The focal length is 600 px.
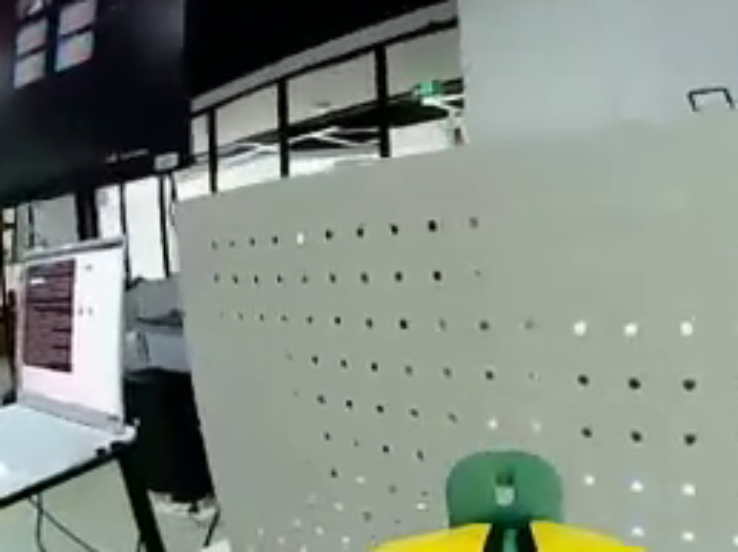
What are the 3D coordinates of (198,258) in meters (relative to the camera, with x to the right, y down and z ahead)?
(-0.136, -0.012, 0.470)

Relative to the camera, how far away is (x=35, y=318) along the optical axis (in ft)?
2.82

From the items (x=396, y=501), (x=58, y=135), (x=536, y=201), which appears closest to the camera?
(x=536, y=201)

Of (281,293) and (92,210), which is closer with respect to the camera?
(281,293)

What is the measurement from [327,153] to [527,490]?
4.47 m

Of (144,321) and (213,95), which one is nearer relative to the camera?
(144,321)

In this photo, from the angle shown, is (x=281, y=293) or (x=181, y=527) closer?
(x=281, y=293)

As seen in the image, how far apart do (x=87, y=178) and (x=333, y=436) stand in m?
0.47

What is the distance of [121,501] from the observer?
2478 millimetres

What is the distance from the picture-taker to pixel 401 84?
3880 mm

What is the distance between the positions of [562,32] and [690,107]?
0.69 m

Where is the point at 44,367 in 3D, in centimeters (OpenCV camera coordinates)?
(-50.7, 14.3, 83.2)

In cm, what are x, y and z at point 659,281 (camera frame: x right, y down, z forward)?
(12.2, 0.3, 23.6)

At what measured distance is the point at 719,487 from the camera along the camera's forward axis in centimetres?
22.5

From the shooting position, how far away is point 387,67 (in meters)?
3.94

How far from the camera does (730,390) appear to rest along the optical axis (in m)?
0.22

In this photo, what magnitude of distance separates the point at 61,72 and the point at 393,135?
3450mm

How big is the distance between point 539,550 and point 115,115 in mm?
666

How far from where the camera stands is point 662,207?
0.23m

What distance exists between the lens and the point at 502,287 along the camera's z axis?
0.29 metres

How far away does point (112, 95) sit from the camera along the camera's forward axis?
2.076 feet

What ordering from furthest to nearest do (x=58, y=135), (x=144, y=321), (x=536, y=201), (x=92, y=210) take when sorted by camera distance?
(x=144, y=321), (x=92, y=210), (x=58, y=135), (x=536, y=201)

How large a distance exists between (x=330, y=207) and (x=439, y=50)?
3.60 m
